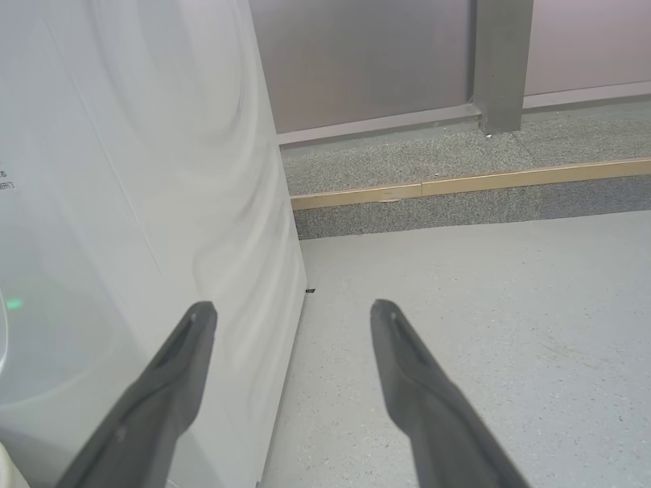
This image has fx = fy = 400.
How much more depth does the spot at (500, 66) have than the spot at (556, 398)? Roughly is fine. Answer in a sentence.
Depth-wise, the spot at (500, 66) exceeds the spot at (556, 398) by 42 cm.

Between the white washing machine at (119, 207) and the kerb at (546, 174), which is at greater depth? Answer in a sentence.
Of the white washing machine at (119, 207) and the kerb at (546, 174), the one with the larger depth is the kerb.

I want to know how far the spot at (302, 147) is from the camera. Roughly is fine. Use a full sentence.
The distance between the camera and the spot at (302, 147) comes out to 114 cm.

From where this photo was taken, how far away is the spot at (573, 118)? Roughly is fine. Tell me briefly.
The spot at (573, 118) is at a depth of 100 cm.

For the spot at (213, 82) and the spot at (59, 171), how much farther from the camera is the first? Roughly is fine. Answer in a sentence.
The spot at (213, 82) is more remote from the camera than the spot at (59, 171) by 20 cm.

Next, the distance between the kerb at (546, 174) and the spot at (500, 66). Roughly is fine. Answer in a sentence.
From the kerb at (546, 174) to the spot at (500, 66) it is 29 cm.

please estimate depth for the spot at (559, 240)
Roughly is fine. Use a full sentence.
The distance between the camera and the spot at (559, 240) comes out to 81 cm.

